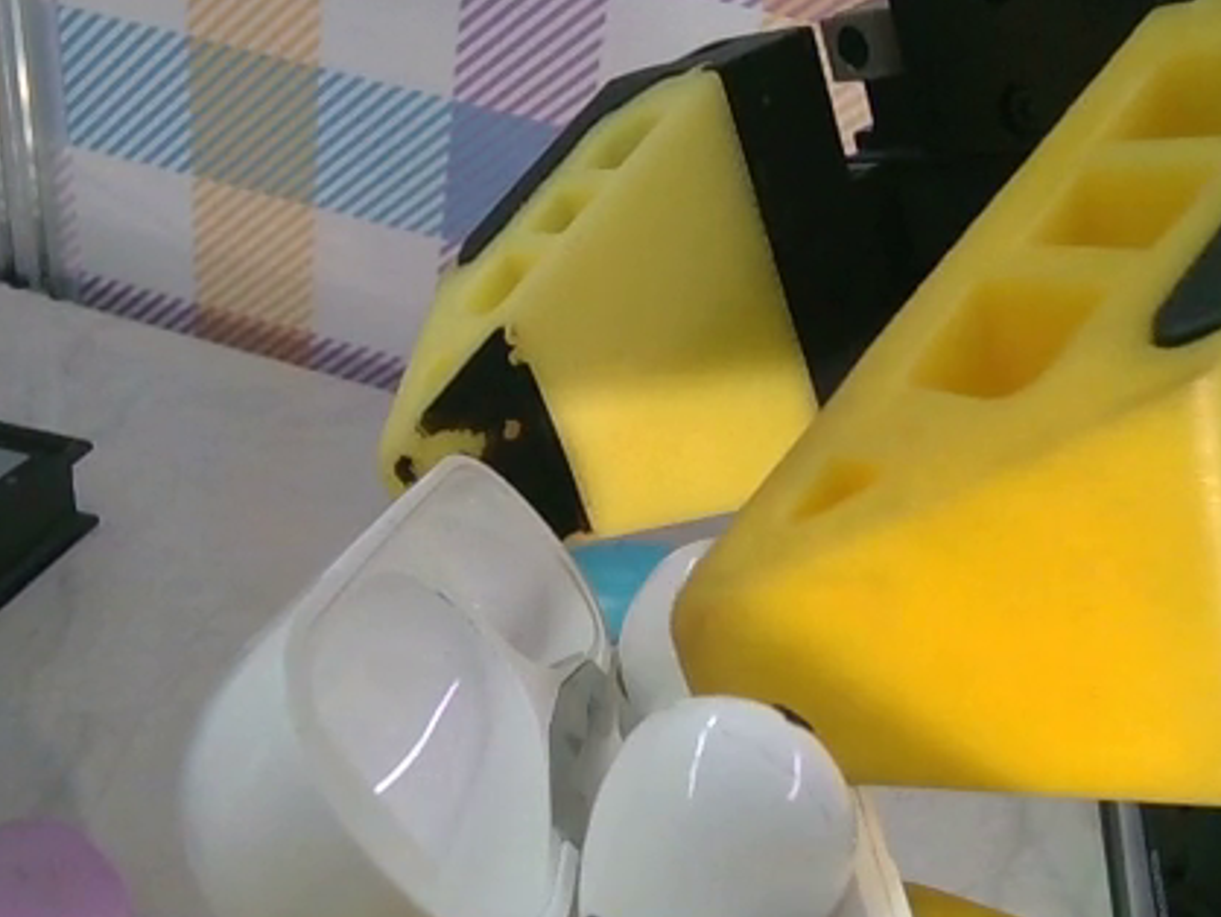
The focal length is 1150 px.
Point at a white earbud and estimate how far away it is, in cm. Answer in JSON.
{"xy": [717, 862], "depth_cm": 5.6}
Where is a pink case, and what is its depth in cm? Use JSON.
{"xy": [33, 903], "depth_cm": 32.7}
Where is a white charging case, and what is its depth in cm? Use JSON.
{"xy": [398, 760], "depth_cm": 5.6}
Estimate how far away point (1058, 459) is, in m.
0.063
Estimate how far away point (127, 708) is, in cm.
43.4
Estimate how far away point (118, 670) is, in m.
0.451
